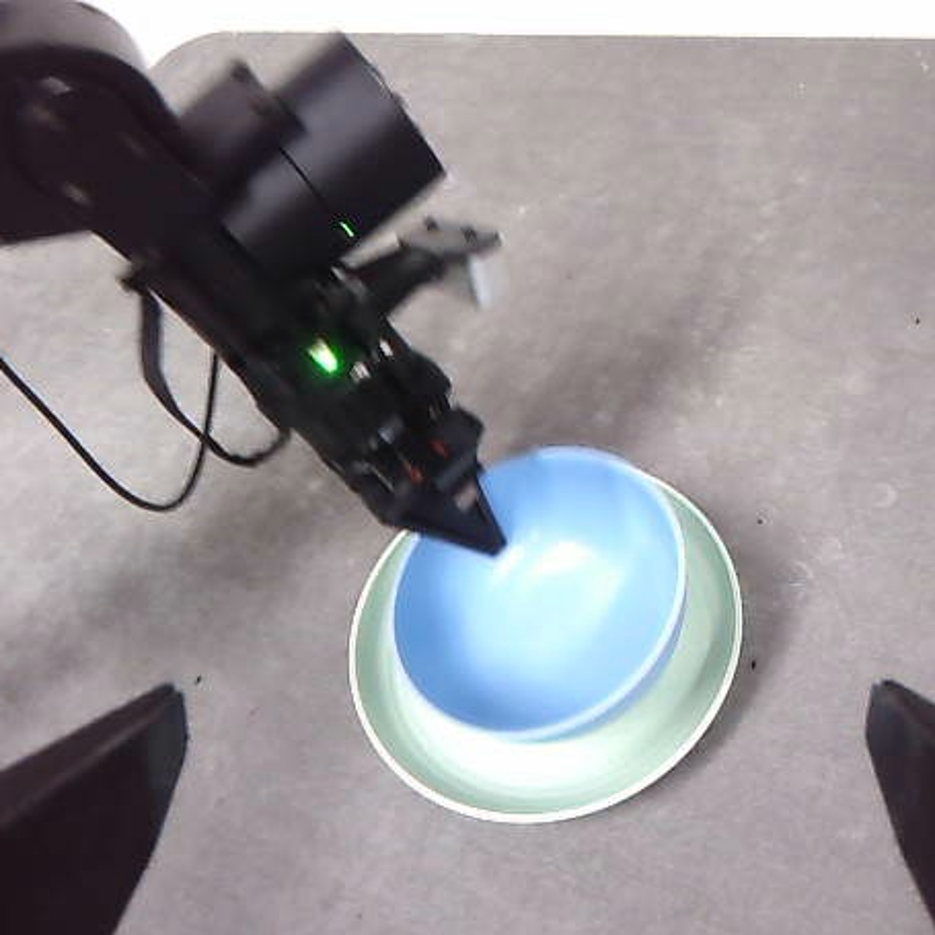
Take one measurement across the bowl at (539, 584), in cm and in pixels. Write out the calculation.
Real span ≈ 14.3 cm
Edges: (436, 705), (657, 490)
Span in the image = √((657 − 436)² + (705 − 490)²) = 308 px
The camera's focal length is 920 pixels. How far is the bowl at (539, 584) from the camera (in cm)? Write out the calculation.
Depth = focal length × real span ÷ span in the image = 920 × 14.3 ÷ 308 = 42.7 cm
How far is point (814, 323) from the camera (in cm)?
56.2
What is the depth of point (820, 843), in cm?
39.6
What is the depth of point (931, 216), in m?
0.590
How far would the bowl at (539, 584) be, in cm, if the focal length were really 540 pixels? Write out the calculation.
Depth = focal length × real span ÷ span in the image = 540 × 14.3 ÷ 308 = 25.1 cm
